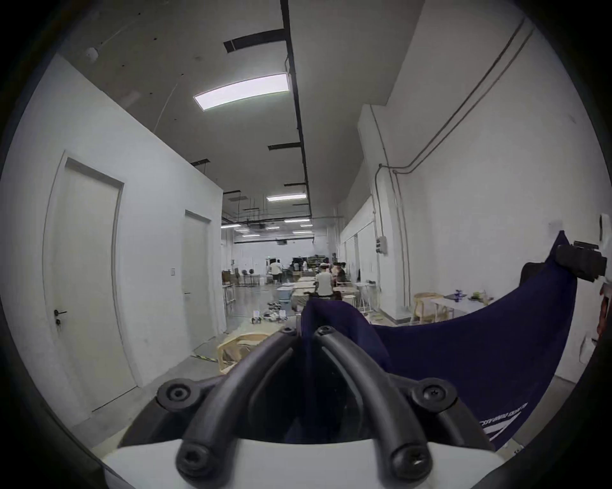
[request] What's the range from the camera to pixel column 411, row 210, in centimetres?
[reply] Maybe 336.1 centimetres.
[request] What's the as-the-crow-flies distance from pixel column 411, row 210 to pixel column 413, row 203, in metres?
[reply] About 0.169 metres, straight-line.
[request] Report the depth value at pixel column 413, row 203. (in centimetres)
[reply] 334.2 centimetres or so.
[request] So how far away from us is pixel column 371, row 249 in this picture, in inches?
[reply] 188.1 inches.
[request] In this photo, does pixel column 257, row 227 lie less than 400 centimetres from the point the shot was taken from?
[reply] no
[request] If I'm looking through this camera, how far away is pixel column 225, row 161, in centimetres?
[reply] I'd estimate 594.8 centimetres.
